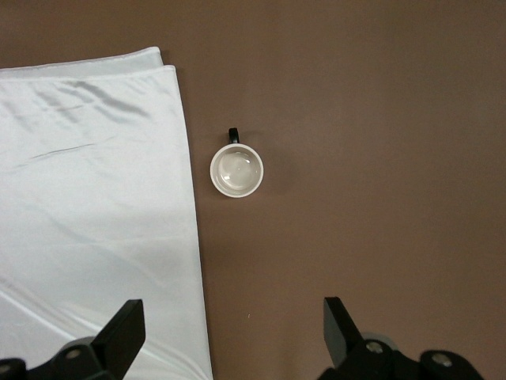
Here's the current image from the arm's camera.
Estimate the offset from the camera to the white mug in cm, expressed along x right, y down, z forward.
[-3.8, -5.5, 62.0]
